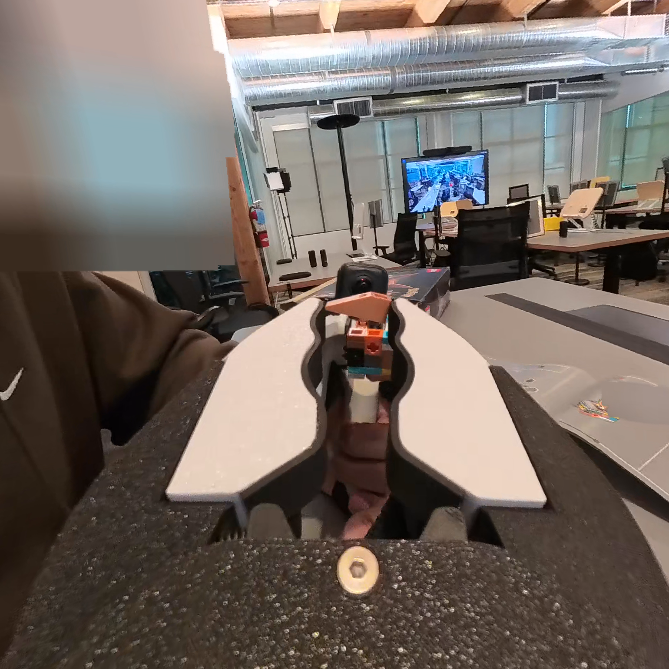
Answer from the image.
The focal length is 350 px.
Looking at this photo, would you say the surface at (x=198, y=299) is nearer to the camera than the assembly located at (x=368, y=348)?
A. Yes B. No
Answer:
B
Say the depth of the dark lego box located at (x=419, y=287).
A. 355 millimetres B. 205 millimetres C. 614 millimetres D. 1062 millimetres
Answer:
C
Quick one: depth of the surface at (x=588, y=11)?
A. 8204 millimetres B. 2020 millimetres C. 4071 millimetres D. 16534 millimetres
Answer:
C
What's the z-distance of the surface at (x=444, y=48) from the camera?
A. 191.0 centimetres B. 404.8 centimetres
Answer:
B
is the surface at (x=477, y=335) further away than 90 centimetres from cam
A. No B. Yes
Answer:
A
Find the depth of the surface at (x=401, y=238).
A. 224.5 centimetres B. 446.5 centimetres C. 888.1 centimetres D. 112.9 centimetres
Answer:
B
